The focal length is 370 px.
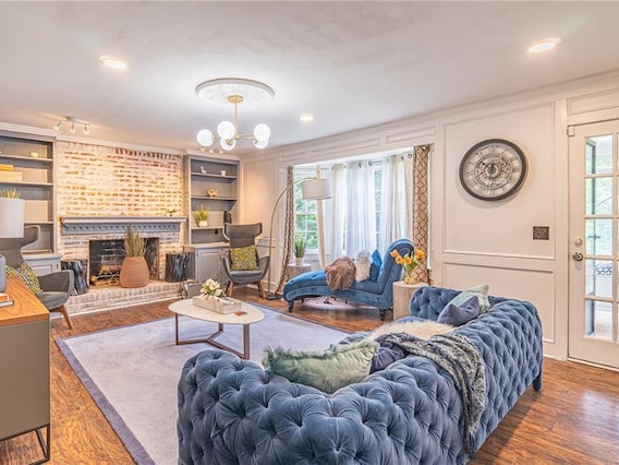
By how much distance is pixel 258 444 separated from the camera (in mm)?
1100

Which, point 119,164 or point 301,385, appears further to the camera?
point 119,164

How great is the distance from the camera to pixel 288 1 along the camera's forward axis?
203 cm

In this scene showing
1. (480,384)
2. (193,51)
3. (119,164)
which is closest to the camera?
(480,384)

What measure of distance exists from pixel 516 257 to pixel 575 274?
491 millimetres

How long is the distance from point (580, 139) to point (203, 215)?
541 cm

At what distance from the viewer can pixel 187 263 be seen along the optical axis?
243 inches

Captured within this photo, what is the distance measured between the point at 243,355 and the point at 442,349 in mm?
2176

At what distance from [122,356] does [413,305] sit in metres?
2.71

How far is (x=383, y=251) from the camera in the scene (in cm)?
573

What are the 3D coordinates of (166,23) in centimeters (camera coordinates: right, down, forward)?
(-88, -128, 223)

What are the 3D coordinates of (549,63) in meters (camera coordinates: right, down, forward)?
(1.88, -1.32, 2.96)

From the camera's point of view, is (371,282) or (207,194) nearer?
(371,282)

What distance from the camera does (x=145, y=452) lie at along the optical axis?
2.00m

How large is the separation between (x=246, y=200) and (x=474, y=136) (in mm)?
4229

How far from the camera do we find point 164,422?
2.29m

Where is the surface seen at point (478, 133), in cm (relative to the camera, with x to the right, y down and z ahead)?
(177, -103, 392)

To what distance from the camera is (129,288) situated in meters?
5.44

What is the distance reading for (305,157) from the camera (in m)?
5.88

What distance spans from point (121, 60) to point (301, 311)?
364 cm

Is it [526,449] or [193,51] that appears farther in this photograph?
[193,51]

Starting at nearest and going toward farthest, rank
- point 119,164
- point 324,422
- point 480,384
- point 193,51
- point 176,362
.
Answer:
point 324,422
point 480,384
point 193,51
point 176,362
point 119,164

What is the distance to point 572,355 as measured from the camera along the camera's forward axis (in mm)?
3438
